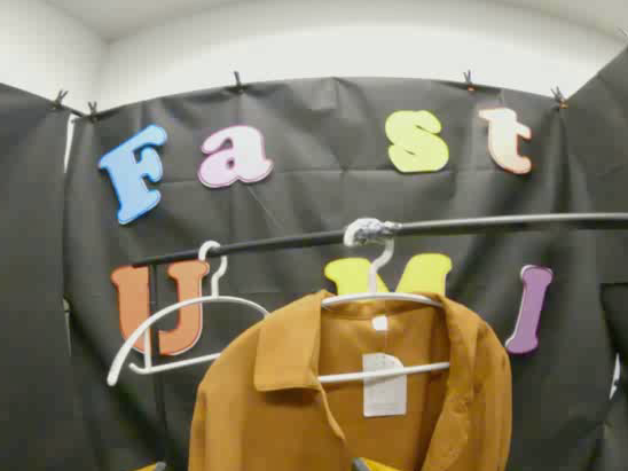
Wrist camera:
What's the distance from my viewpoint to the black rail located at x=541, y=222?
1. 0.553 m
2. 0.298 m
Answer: 2
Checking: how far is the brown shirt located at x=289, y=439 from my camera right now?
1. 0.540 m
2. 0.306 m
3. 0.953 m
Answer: 2
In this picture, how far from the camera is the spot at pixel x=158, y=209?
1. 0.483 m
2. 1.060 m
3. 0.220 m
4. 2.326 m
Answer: 2
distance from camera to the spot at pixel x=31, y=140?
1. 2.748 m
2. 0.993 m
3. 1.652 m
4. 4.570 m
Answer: 2
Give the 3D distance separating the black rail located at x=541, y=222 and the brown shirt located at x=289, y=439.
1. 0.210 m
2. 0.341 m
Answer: 2
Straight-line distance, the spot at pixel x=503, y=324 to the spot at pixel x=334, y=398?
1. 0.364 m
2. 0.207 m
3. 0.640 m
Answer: 3
